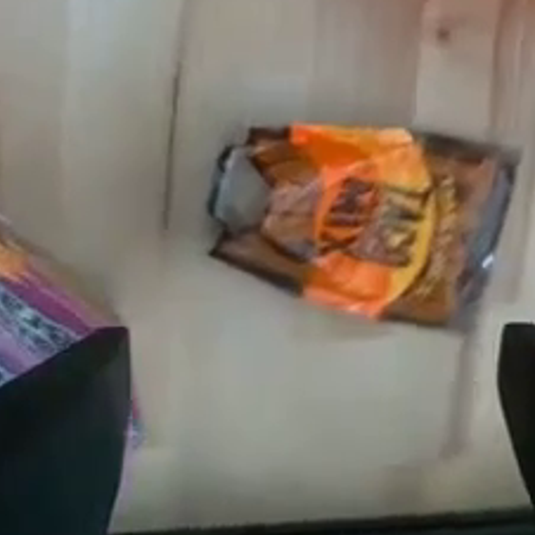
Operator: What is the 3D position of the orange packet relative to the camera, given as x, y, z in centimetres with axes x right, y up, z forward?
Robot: [4.0, 0.5, 29.9]
